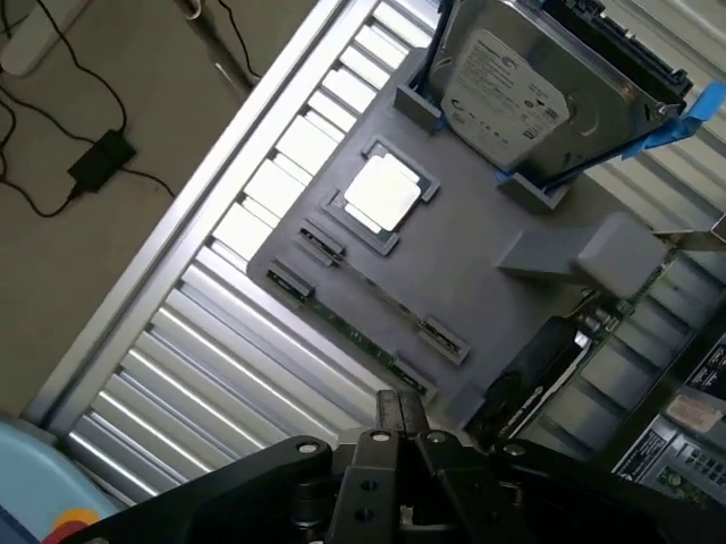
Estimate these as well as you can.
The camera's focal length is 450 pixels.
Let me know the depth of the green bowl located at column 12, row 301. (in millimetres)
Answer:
I can't spot any green bowl.
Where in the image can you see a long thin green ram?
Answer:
column 354, row 331
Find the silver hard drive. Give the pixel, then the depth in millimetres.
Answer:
column 505, row 92, 227 mm
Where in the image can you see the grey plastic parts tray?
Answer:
column 477, row 273
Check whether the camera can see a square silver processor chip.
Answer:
yes
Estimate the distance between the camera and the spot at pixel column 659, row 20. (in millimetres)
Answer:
321 mm
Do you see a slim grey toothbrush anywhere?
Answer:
no
